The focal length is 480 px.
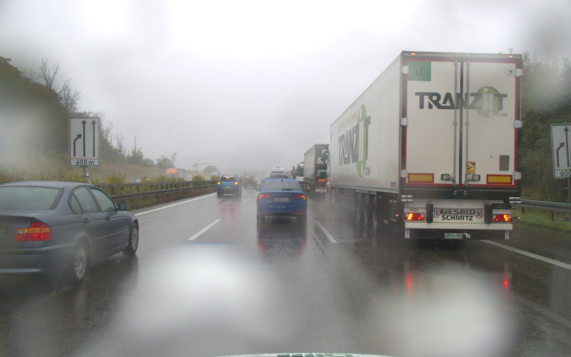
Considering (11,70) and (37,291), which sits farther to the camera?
(11,70)

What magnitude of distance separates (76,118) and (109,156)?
201 centimetres

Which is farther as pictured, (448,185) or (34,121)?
(34,121)

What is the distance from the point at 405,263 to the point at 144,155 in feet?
47.1

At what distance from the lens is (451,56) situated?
1000 cm

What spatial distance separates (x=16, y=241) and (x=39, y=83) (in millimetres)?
16065

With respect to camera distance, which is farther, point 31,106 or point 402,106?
point 31,106

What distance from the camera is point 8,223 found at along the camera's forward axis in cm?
562

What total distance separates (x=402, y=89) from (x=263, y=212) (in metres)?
7.08

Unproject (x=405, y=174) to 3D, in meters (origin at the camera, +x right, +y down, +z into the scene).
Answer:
(2.42, -0.03, 10.07)

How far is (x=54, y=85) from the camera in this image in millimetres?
19677

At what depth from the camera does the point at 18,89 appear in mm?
19174

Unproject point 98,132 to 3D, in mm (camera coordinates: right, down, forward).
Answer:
(-8105, -1752, 20348)

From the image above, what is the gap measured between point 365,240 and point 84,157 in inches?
575

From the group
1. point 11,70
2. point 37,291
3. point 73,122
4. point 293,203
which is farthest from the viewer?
point 73,122

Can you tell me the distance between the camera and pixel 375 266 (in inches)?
394

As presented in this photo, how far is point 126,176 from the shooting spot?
68.3 ft

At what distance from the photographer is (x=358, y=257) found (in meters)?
9.95

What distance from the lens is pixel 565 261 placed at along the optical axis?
9527 millimetres

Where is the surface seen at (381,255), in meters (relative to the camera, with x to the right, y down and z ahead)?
(1.91, 1.59, 10.07)

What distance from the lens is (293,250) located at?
51.5ft

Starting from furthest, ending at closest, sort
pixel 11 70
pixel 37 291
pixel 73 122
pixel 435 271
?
1. pixel 73 122
2. pixel 11 70
3. pixel 435 271
4. pixel 37 291

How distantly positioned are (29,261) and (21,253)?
13 centimetres
